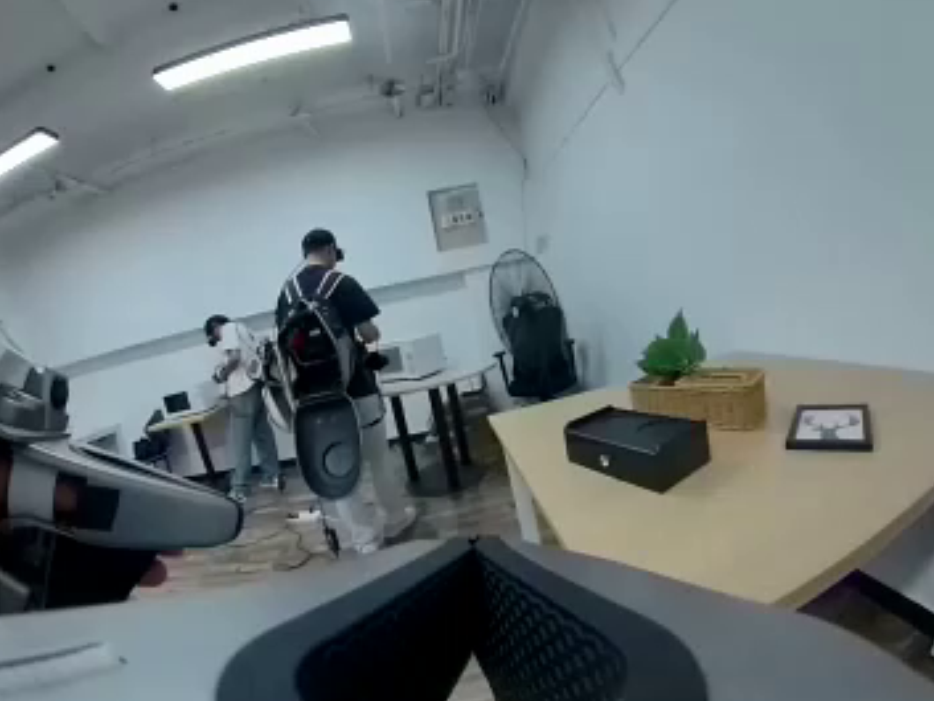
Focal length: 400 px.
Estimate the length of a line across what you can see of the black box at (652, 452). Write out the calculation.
Real size ~ 26.4 cm
Edge pixels: (566, 438), (707, 461)
Size in the image = sqrt((707 - 566)**2 + (461 - 438)**2) = 143 px
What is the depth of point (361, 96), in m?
2.98
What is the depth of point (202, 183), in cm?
309.4
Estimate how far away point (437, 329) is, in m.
3.48
